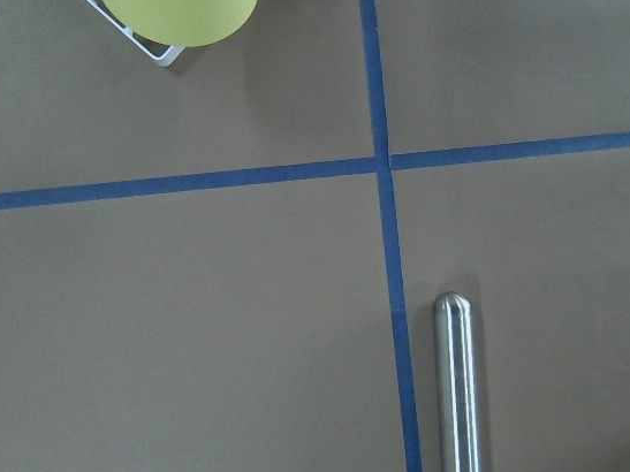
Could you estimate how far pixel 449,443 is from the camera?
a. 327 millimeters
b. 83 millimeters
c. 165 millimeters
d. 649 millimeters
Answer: a
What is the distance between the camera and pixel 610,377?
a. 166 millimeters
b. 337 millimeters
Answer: b
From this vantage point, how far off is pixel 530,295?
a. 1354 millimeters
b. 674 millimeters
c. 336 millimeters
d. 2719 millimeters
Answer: c
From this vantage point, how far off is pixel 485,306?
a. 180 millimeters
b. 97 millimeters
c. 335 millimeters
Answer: c
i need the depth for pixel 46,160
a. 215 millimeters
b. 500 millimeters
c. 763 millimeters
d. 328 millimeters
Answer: d
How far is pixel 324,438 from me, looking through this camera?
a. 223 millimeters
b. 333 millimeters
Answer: b
